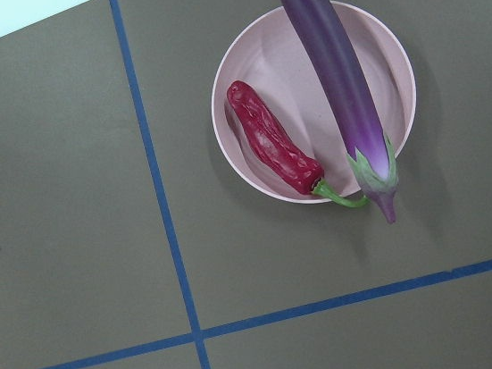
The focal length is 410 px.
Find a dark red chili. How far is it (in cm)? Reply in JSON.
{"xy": [269, 138], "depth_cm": 40.9}
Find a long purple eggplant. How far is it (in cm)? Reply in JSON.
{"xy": [312, 15], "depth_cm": 36.9}
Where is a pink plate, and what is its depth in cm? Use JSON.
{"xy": [266, 57], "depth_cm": 43.5}
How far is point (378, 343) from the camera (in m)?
0.415
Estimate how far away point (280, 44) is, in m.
0.433
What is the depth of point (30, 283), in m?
0.488
